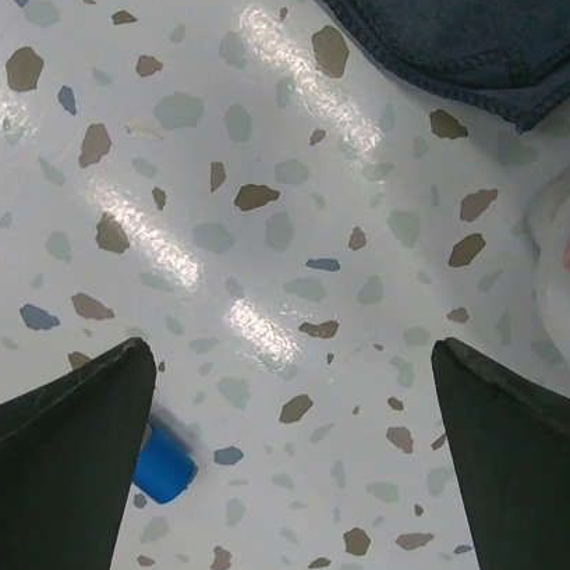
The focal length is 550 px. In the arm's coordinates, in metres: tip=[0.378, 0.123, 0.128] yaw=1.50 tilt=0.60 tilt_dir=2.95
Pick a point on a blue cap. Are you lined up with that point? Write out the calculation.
Blue cap: at (163, 466)
Spot straight below the gripper: (273, 249)
Offset right in the image ≈ -0.056 m
Offset up in the image ≈ -0.104 m
Image right, in the arm's axes = (cos(yaw), sin(yaw)) = (cos(1.50), sin(1.50)) = (0.071, 0.997)
Image up, in the arm's axes = (-sin(yaw), cos(yaw)) = (-0.997, 0.071)
Move = offset right × image right + offset up × image up = -0.056 × (0.071, 0.997) + (-0.104) × (-0.997, 0.071) = (0.100, -0.063) m
Target = tip + move = (0.378, 0.123) + (0.100, -0.063) = (0.478, 0.060) m
Distance to move = √(0.100² + (-0.063)²) = 0.118 m
Lined up (within 0.02 m)? 0.118 ≥ 0.02, so no
